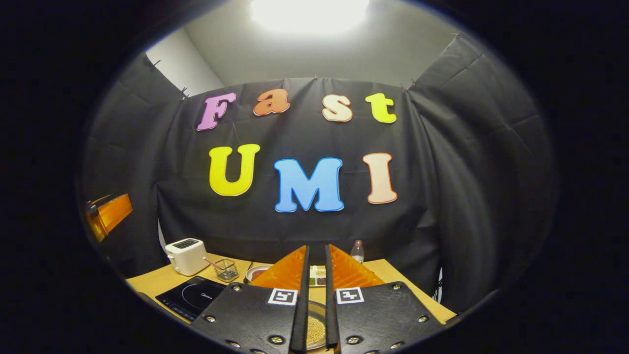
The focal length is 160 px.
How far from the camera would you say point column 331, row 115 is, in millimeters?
860 mm

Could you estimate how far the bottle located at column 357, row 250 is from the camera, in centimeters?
59.8 cm

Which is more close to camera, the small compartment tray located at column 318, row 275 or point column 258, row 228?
the small compartment tray located at column 318, row 275

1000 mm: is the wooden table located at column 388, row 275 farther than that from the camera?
no

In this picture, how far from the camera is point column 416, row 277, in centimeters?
63.1 cm

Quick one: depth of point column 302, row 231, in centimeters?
76.6 cm

